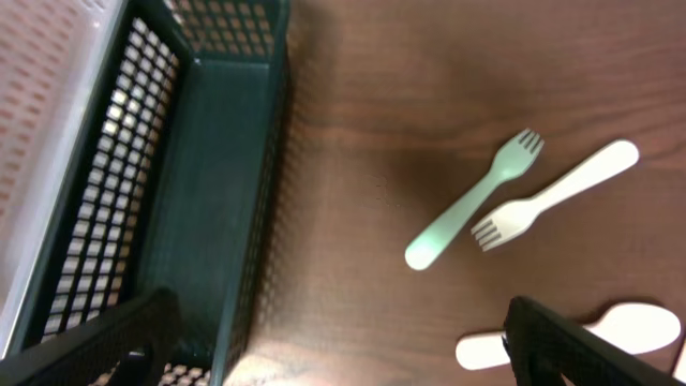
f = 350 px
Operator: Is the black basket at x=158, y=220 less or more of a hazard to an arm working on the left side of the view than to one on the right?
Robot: more
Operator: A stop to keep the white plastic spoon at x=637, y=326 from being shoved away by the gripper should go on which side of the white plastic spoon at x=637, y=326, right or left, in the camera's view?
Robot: right
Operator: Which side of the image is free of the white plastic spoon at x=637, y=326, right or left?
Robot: left
